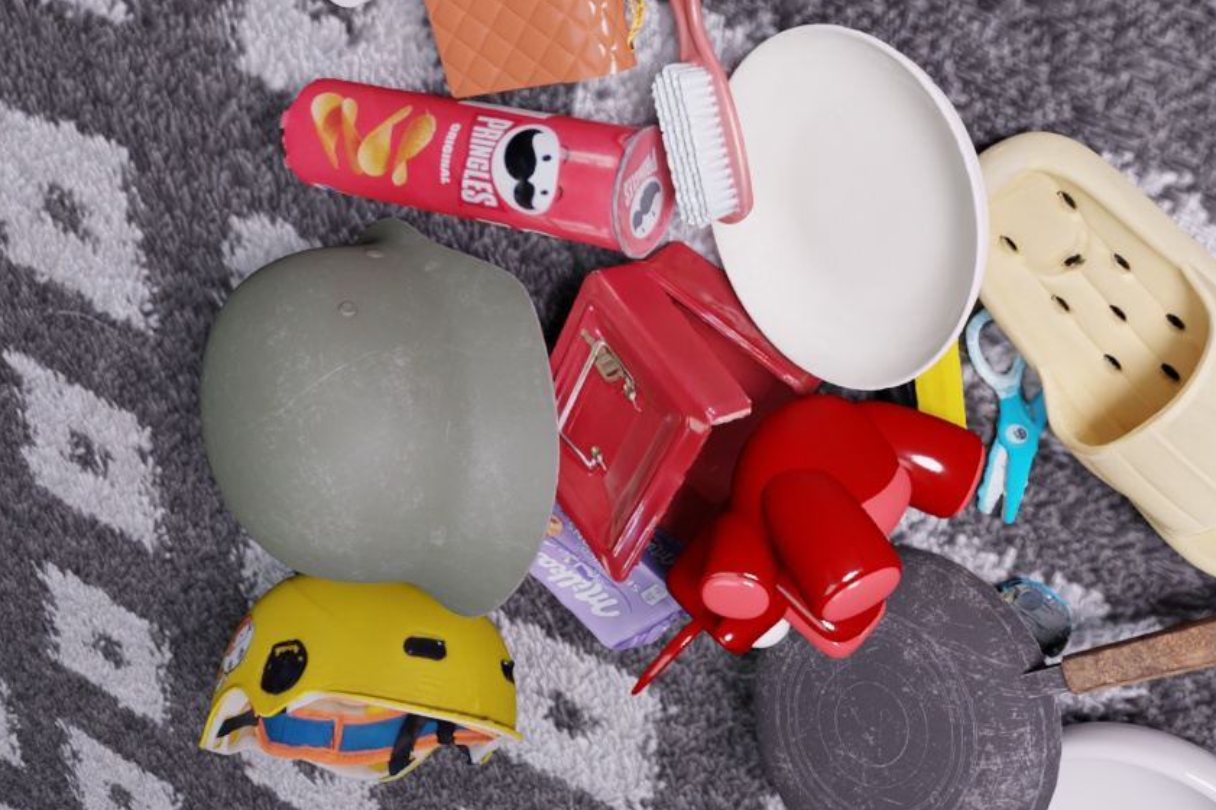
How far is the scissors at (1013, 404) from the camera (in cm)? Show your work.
Opposite edges: (988, 311), (1003, 521)
Actual size across the line of sight ≈ 11.3 cm
Apparent size = √((1003 - 988)² + (521 - 311)²) = 211 px
Focal length ≈ 1330 px
Depth = focal length × actual size / apparent size = 1330 × 11.3 / 211 = 71.2 cm
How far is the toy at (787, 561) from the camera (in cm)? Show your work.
Opposite edges: (819, 395), (639, 692)
Actual size across the line of sight ≈ 19.0 cm
Apparent size = √((819 - 639)² + (692 - 395)²) = 347 px
Depth = focal length × actual size / apparent size = 1330 × 19.0 / 347 = 72.8 cm
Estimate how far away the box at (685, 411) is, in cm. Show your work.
Opposite edges: (601, 567), (818, 378)
Actual size across the line of sight ≈ 16.9 cm
Apparent size = √((818 - 601)² + (567 - 378)²) = 288 px
Depth = focal length × actual size / apparent size = 1330 × 16.9 / 288 = 78.0 cm
